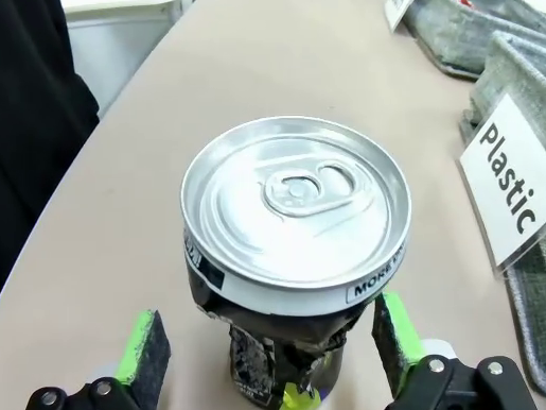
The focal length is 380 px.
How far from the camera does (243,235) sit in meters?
0.084

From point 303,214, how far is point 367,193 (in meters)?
0.018

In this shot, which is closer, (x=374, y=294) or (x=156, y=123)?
(x=374, y=294)

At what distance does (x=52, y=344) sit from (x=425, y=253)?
0.236 metres

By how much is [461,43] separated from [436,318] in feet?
1.081

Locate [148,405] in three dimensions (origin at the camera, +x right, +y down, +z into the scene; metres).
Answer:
(-0.040, 0.065, 0.109)

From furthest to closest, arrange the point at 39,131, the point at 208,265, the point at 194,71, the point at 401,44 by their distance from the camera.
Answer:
1. the point at 401,44
2. the point at 194,71
3. the point at 39,131
4. the point at 208,265

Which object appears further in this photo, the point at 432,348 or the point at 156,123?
the point at 156,123

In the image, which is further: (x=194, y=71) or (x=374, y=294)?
(x=194, y=71)

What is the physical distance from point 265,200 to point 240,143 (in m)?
0.020

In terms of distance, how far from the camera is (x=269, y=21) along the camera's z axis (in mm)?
498

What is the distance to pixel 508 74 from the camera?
0.815 ft

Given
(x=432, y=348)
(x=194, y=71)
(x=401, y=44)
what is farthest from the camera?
(x=401, y=44)

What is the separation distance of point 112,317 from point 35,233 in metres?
0.098

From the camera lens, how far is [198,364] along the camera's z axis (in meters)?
0.184

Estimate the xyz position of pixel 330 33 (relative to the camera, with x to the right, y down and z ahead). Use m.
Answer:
(0.078, -0.228, 0.476)

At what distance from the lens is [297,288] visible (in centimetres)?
7.7

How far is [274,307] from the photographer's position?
0.079m

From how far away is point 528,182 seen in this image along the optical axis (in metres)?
0.213

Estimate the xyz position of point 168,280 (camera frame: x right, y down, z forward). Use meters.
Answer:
(-0.062, 0.045, 0.218)

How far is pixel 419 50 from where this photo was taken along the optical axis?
45.9 cm

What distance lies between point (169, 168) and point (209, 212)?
0.209m

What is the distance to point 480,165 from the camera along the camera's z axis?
0.885 ft
